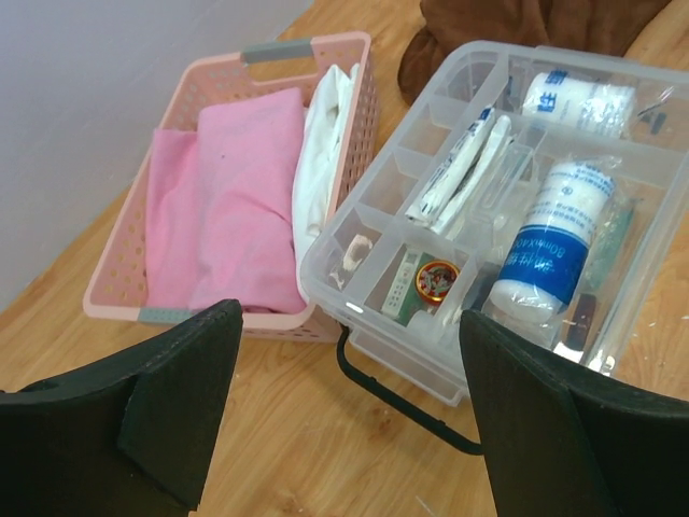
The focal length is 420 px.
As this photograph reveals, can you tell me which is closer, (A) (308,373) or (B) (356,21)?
(A) (308,373)

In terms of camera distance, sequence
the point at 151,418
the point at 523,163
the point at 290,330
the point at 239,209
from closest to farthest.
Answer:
the point at 151,418, the point at 523,163, the point at 290,330, the point at 239,209

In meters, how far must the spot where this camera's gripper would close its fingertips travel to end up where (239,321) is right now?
0.04

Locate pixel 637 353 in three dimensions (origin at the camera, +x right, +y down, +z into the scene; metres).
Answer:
(0.196, 0.063, 0.284)

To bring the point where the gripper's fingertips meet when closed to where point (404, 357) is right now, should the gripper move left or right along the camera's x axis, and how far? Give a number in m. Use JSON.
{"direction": "right", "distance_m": 0.028}

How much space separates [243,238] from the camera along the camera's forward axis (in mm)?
323

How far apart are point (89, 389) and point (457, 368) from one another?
0.16 metres

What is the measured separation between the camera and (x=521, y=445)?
9.4 cm

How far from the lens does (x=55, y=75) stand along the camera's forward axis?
0.42 metres

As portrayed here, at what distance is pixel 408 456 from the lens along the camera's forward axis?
298 mm

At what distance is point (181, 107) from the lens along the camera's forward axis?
44.1 cm

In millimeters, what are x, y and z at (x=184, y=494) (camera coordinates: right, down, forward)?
(-41, 57, 102)

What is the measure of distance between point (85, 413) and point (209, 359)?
0.05 metres

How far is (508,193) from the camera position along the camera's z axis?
0.741 feet

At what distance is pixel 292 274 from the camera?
31.3 cm

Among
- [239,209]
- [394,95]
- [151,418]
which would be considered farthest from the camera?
[394,95]

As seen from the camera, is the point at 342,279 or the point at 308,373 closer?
the point at 342,279

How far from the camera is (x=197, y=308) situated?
11.67 inches

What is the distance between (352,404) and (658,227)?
231 mm

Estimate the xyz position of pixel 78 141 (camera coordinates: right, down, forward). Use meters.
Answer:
(-0.307, -0.135, 0.467)

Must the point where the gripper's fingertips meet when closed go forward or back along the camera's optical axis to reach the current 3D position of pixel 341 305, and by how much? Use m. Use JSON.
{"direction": "forward", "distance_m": 0.079}

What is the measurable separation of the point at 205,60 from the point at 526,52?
33.7 centimetres

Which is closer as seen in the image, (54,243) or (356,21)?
(54,243)

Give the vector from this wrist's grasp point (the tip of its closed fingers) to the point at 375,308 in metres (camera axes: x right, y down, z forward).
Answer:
(0.014, 0.007, 0.080)

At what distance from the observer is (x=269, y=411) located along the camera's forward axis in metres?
0.34

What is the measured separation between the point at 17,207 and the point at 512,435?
0.55 meters

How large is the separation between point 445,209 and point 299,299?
0.13 metres
